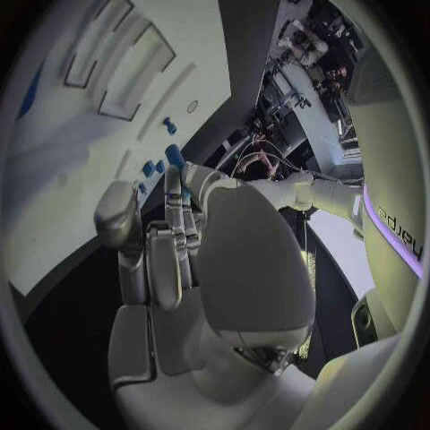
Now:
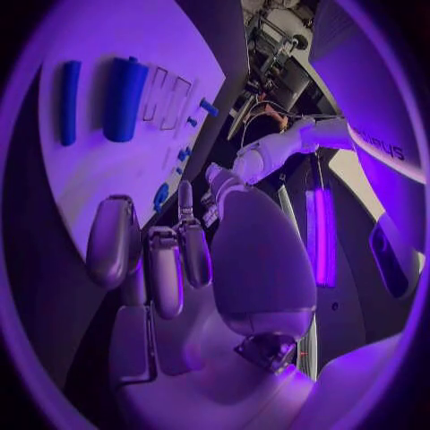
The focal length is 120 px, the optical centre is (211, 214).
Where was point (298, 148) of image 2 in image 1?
[291, 202]
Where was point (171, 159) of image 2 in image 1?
[131, 169]
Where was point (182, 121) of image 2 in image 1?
[155, 118]
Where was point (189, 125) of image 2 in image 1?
[164, 130]
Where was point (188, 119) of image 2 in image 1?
[165, 120]
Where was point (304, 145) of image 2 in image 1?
[297, 201]
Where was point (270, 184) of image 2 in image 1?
hidden
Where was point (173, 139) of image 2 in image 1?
[136, 139]
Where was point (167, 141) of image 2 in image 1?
[126, 140]
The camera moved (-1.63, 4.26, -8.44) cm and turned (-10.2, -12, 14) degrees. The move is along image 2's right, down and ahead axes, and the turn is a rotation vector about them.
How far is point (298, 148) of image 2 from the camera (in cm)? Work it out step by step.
Match in image 1: (291, 202)
Lens distortion: too large to triangulate
Depth ≈ 37.9 cm
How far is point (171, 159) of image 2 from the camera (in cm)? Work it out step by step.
Match in image 1: (131, 169)
Lens distortion: too large to triangulate
Depth ≈ 28.6 cm
